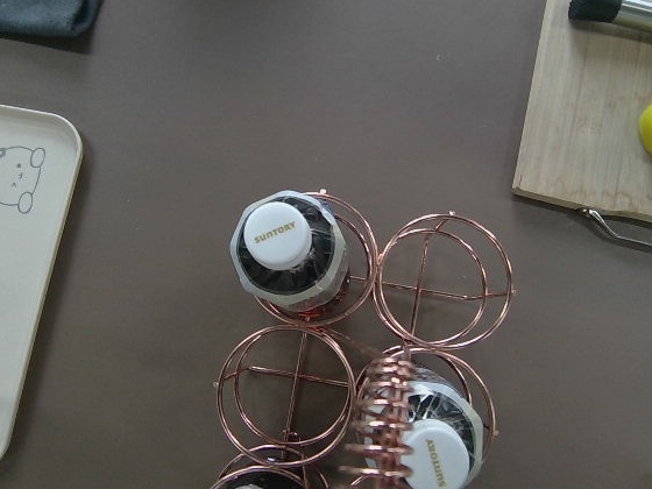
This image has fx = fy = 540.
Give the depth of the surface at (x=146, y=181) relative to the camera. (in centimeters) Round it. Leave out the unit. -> 47
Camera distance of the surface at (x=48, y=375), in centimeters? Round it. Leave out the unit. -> 45
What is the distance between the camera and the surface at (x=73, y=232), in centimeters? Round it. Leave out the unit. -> 46
